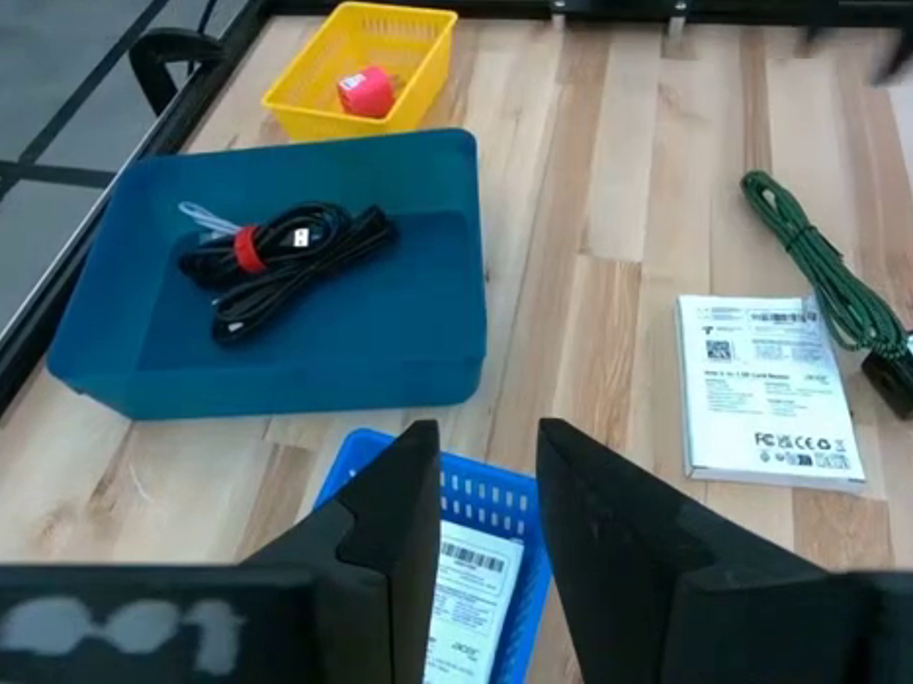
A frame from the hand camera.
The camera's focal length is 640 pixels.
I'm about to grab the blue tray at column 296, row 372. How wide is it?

264mm

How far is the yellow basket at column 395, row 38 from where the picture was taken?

580mm

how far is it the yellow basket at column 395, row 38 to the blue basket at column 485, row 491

447mm

